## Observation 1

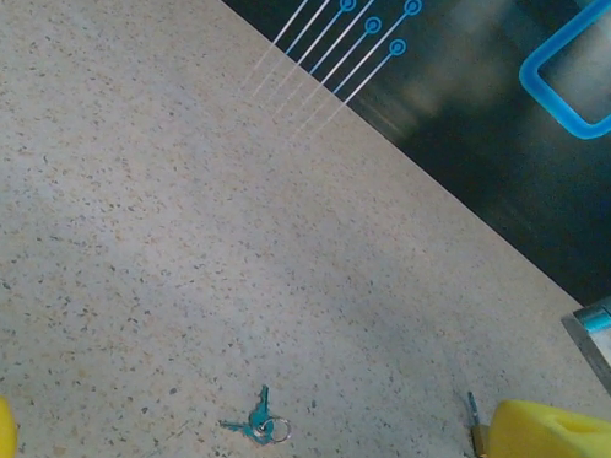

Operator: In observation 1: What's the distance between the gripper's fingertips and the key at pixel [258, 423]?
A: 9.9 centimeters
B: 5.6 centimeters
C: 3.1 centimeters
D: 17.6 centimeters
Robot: D
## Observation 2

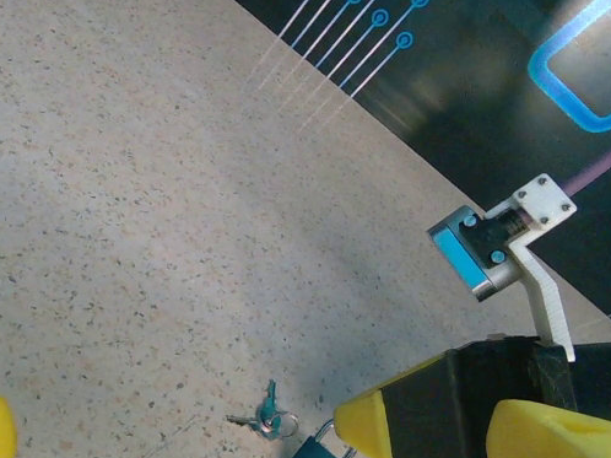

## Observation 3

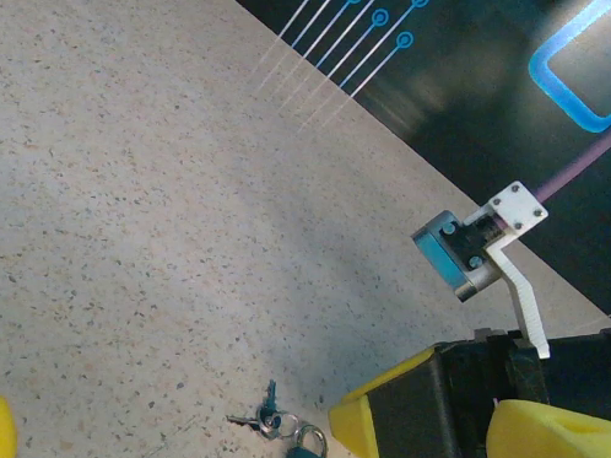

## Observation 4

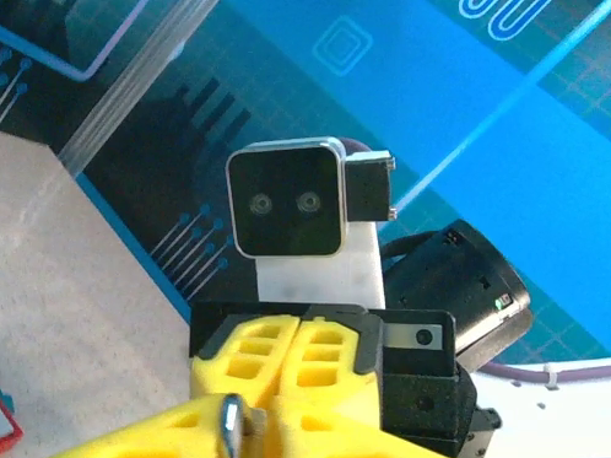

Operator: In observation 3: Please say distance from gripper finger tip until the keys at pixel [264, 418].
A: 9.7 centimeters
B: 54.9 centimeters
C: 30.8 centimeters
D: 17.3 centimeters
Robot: D
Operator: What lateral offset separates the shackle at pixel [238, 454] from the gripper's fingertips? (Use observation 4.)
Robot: 0.2 centimeters to the left
